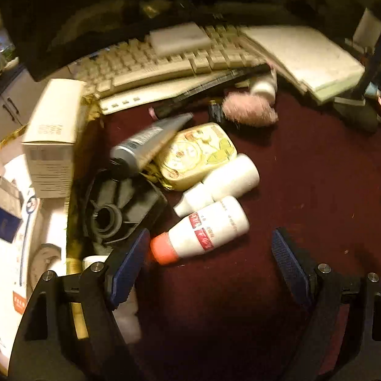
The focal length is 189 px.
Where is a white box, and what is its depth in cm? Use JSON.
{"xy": [53, 136], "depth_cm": 9.3}
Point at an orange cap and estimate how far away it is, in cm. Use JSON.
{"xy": [164, 249], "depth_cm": 10.8}
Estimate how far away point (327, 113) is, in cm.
20.0
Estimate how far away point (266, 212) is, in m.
0.141
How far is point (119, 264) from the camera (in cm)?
7.5
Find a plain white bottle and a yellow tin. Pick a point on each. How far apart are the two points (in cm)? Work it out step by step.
Plain white bottle: at (228, 179), depth ≈ 12.9 cm
Yellow tin: at (194, 154), depth ≈ 14.6 cm
Difference in the image plane ≈ 3.1 cm
Depth difference = 14.6 − 12.9 = 1.7 cm
Distance = √(difference in the image plane² + depth difference²) = √(3.1² + 1.7²) = 3.5 cm
